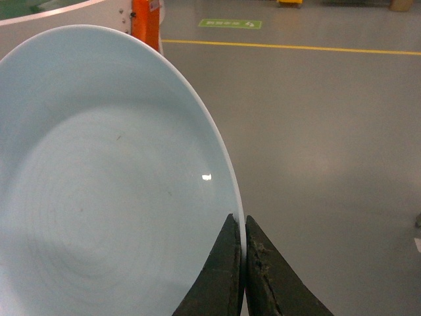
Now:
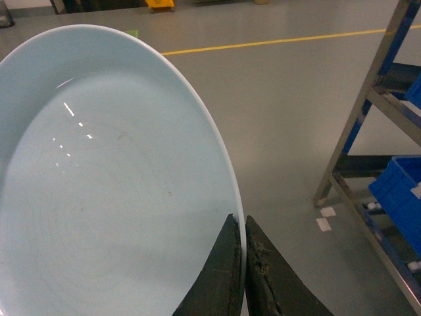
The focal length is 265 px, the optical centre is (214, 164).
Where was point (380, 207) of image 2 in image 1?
out of view
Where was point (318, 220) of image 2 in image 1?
[415, 239]
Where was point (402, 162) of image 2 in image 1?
out of view
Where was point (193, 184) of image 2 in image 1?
moved
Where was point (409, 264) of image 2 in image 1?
out of view
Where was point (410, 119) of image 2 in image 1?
out of view
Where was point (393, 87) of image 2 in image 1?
out of view
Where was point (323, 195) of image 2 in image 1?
out of view
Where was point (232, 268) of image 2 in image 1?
on the gripper
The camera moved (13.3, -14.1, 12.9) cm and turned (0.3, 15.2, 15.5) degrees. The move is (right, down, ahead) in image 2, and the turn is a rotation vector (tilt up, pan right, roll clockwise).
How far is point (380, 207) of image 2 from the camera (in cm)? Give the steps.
Same point in image 1: out of view, so can't triangulate
Estimated depth: about 103.7 cm
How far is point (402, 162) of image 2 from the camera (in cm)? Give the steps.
Same point in image 1: out of view, so can't triangulate
Estimated depth: about 99.7 cm
